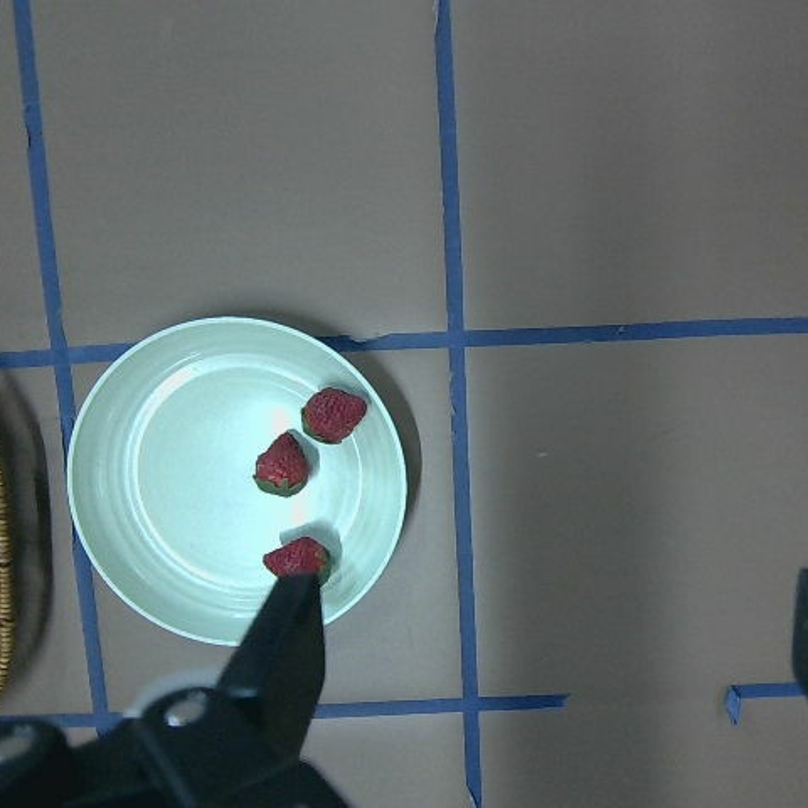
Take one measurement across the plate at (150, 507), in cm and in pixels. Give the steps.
True span ≈ 19.6 cm
Edges: (71, 515), (399, 440)
Span in the image = √((399 − 71)² + (515 − 440)²) = 336 px
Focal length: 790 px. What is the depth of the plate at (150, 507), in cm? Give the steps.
Distance = focal length × true span / span in the image = 790 × 19.6 / 336 = 46.1 cm
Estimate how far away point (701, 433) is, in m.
0.483
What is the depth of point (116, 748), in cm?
9.8
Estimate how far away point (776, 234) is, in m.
0.466
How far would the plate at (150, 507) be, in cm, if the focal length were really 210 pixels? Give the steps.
Distance = focal length × true span / span in the image = 210 × 19.6 / 336 = 12.2 cm
